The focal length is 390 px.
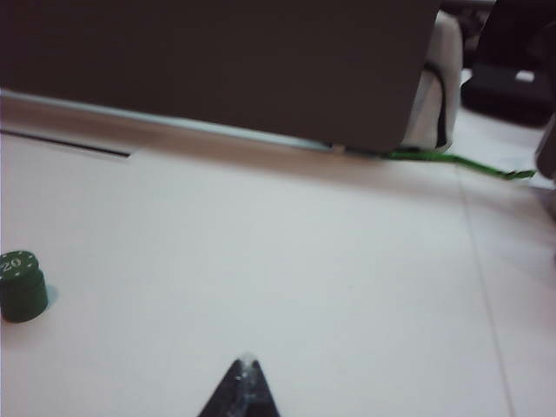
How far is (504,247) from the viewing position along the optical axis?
506 millimetres

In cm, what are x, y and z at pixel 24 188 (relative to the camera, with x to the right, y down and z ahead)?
(-35.4, -2.6, 54.4)

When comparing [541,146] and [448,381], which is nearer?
[448,381]

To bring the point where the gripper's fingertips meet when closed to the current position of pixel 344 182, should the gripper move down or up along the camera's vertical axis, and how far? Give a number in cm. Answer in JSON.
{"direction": "up", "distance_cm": 7.7}

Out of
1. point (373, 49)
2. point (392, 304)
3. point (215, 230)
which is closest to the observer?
point (392, 304)

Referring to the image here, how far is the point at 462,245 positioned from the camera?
50.4 cm

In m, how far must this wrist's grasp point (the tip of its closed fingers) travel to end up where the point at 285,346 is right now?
0.28

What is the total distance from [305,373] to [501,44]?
107.25 inches

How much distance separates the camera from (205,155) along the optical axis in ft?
2.15

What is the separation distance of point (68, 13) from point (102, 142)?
217 millimetres

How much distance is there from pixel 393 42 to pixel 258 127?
10.03 inches

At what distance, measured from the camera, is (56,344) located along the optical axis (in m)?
0.35

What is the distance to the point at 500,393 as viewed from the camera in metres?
0.34

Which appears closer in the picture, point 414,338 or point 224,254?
point 414,338

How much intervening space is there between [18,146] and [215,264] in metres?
0.43

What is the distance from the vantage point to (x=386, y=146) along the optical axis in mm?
652

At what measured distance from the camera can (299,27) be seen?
57.8 centimetres

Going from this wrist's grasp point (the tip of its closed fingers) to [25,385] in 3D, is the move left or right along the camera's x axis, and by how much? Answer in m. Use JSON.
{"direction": "left", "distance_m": 0.197}

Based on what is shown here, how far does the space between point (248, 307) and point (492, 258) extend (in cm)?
30.7

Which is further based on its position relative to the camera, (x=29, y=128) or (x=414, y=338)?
(x=29, y=128)

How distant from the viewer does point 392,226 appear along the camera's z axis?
1.732ft

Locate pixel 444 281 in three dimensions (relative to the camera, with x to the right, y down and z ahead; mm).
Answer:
(182, 84, 447)

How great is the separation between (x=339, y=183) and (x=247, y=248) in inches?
8.22

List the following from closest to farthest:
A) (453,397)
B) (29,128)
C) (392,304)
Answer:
(453,397)
(392,304)
(29,128)

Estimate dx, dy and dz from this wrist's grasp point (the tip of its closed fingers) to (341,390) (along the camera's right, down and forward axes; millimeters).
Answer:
(58, 116, 235)

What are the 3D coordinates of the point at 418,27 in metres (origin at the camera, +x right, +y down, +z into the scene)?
(0.185, -0.246, 0.543)

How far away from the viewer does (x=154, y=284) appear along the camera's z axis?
414mm
